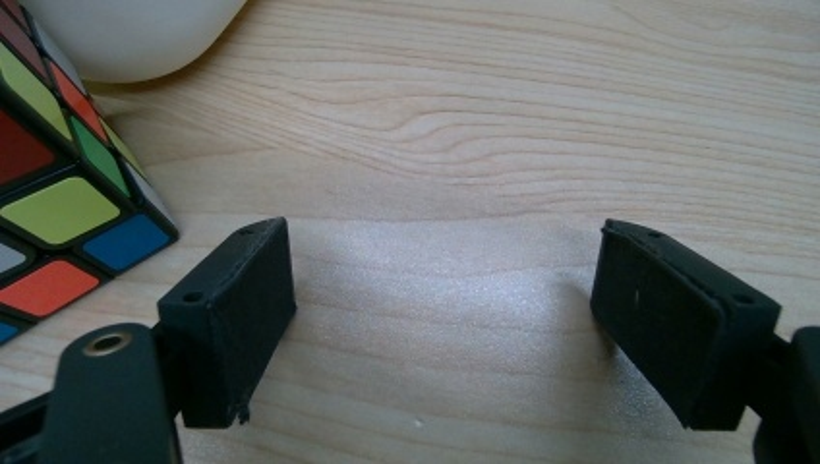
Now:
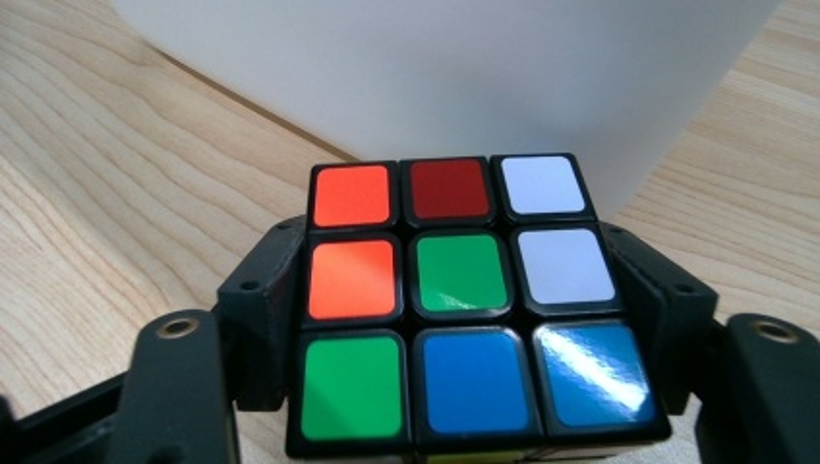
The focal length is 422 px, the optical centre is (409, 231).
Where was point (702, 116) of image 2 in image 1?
out of view
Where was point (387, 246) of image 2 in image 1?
out of view
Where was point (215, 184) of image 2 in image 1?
out of view
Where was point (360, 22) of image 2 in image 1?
out of view
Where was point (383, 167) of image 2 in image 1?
out of view
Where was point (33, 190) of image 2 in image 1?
out of view
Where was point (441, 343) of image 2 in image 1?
out of view
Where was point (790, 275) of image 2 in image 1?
[406, 58]
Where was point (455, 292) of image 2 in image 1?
out of view
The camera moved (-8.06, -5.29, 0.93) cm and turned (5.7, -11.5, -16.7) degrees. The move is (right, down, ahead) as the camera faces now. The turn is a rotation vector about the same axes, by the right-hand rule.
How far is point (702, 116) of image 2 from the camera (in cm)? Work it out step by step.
Same point in image 1: out of view, so can't triangulate
Depth: about 17.7 cm
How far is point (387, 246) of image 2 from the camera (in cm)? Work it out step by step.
Same point in image 1: out of view, so can't triangulate
Depth: about 8.3 cm
